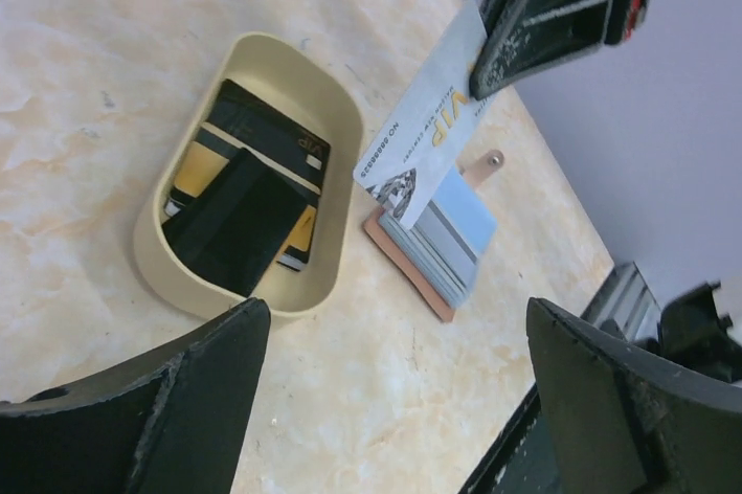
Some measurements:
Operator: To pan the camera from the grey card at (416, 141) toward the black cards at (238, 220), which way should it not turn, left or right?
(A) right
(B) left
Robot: A
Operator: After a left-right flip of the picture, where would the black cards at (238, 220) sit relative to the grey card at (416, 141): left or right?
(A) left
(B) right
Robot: B
